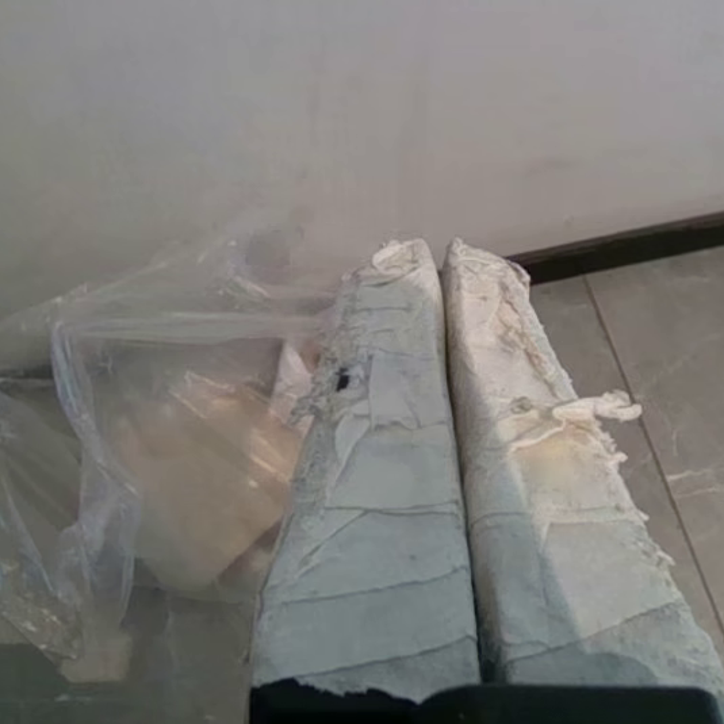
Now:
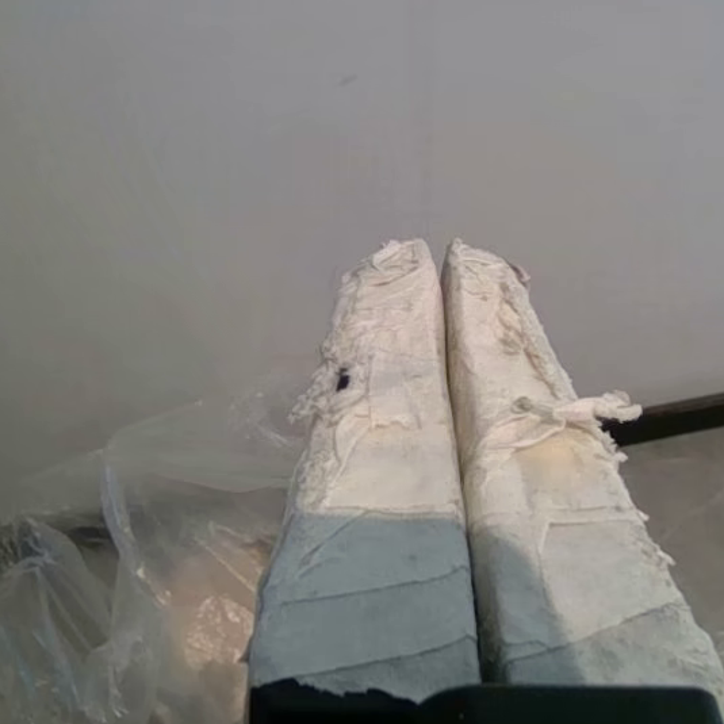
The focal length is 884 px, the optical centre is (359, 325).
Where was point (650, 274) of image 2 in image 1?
[691, 81]
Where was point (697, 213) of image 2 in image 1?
out of view
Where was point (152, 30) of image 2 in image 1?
out of view
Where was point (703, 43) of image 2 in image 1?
out of view
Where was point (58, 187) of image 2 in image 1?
out of view
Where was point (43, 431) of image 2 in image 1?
out of view
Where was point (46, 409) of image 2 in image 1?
out of view
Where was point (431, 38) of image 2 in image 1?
out of view
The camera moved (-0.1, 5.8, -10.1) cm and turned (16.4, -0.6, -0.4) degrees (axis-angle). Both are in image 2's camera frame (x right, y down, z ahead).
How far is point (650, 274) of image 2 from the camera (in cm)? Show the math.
Same point in image 1: (691, 81)
Lens distortion: small
With the camera's turn undone = (691, 81) rotated by (-16.4, 0.6, 0.4) degrees = (690, 342)
Disparity in y = 342 − 274 = 68 px
Pixels from centre = 342 − 325 = 17 px
Depth = (focal length × move down − pixels from centre × move ahead) ÷ disparity = (884 × 5.8 − 17 × (-10.1)) ÷ 68 = (5127.2 − (-171.7)) ÷ 68 = 5298.9 ÷ 68 = 77.9 cm
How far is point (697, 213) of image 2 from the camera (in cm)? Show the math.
Same point in image 1: out of view, so can't triangulate
Estimated depth ≈ 75.5 cm
